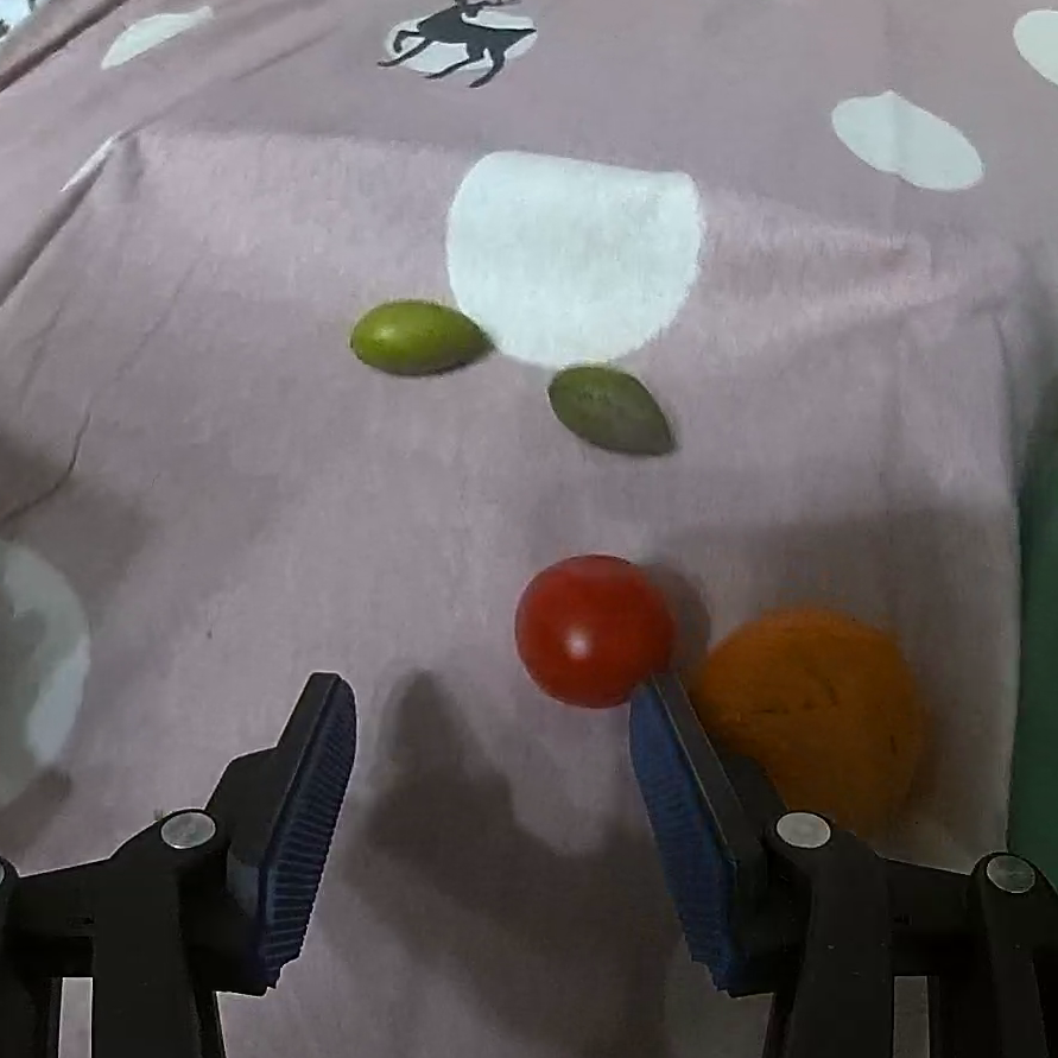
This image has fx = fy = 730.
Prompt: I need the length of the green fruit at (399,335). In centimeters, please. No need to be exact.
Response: 3 cm

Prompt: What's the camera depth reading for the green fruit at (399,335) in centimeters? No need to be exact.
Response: 18 cm

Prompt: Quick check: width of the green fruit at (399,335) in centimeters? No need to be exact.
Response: 2 cm

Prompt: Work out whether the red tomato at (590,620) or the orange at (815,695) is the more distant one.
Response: The red tomato

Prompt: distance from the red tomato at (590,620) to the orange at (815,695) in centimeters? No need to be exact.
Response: 4 cm

